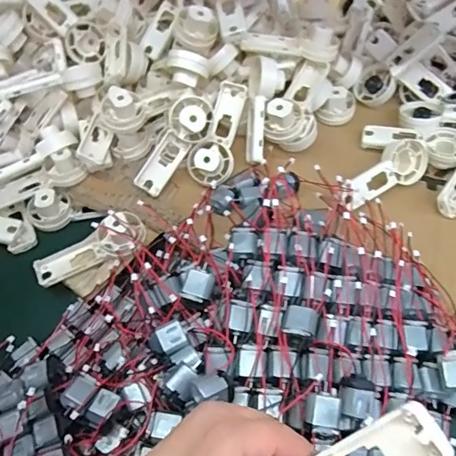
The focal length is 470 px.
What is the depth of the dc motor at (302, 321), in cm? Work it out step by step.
Edges: (283, 317), (317, 324)
True size ~ 2.1 cm
Apparent size = sqrt((317 - 283)**2 + (324 - 317)**2) = 35 px
Depth = focal length * true size / apparent size = 470 * 2.1 / 35 = 28.2 cm
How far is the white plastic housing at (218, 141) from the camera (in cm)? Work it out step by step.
Edges: (226, 80), (205, 186)
True size ~ 9.5 cm
Apparent size = sqrt((226 - 205)**2 + (186 - 80)**2) = 108 px
Depth = focal length * true size / apparent size = 470 * 9.5 / 108 = 41.3 cm
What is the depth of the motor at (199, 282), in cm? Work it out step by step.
Edges: (198, 266), (198, 302)
True size ~ 2.3 cm
Apparent size = 302 - 266 = 36 px
Depth = focal length * true size / apparent size = 470 * 2.3 / 36 = 30.0 cm
